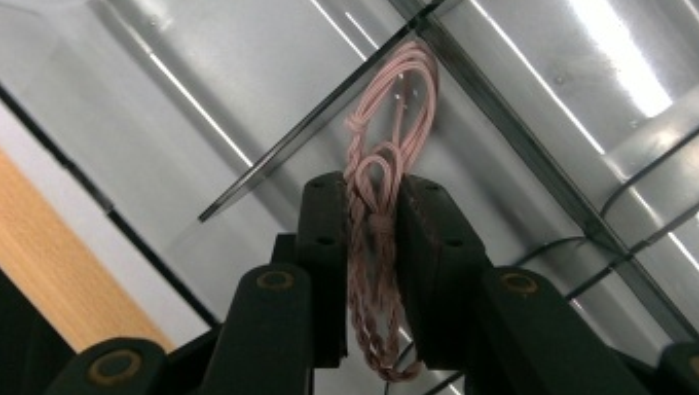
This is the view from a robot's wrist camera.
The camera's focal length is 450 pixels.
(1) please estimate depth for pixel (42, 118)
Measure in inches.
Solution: That's 4.5 in.
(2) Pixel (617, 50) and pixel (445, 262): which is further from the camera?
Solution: I think pixel (617, 50).
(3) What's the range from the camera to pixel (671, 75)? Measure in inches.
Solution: Its depth is about 3.9 in.
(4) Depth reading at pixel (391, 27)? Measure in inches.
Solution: 4.0 in, roughly.
